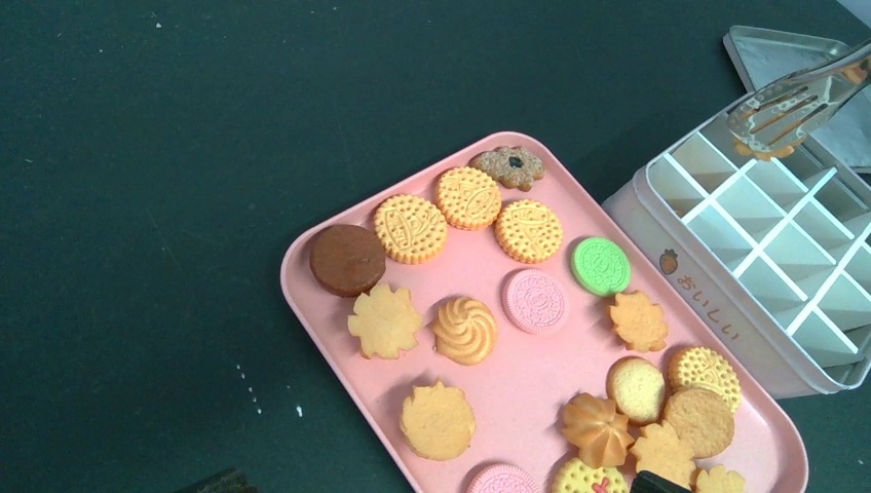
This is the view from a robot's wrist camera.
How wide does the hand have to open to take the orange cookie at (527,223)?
Best guess: 1.8 inches.
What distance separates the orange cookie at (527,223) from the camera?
Depth: 12.1 inches.
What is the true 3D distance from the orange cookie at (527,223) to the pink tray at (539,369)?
Around 3.8 inches, point to point.
